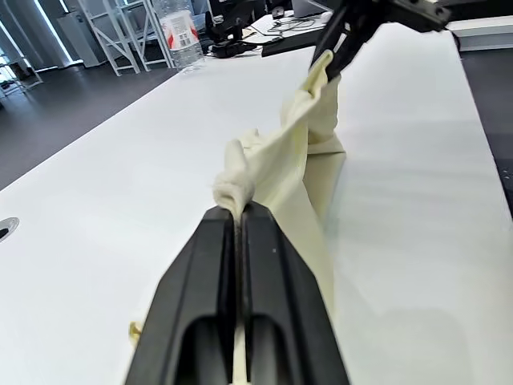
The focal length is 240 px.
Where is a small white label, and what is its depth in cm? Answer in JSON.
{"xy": [179, 28], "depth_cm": 65.7}
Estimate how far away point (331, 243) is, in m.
0.23
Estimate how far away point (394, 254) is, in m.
0.21
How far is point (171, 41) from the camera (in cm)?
66.7
